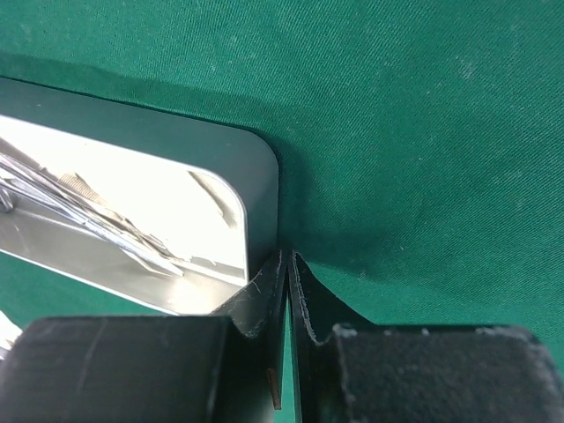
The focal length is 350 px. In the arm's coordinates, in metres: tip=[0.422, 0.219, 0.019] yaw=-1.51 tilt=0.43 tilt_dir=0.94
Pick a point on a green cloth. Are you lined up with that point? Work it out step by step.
Green cloth: at (410, 116)
Going straight down, the gripper lands at: (289, 252)
Gap right in the picture ≈ 0.039 m
Gap up in the picture ≈ 0.066 m
Picture right, in the arm's axes = (cos(yaw), sin(yaw)) = (cos(-1.51), sin(-1.51)) = (0.061, -0.998)
Picture up, in the arm's axes = (-sin(yaw), cos(yaw)) = (0.998, 0.061)
Move = gap right × picture right + gap up × picture up = 0.039 × (0.061, -0.998) + 0.066 × (0.998, 0.061) = (0.068, -0.035) m
Goal = tip + move = (0.422, 0.219) + (0.068, -0.035) = (0.490, 0.184) m
Length of the move = √(0.068² + (-0.035)²) = 0.076 m
Lined up (within 0.02 m)? 0.076 ≥ 0.02, so no
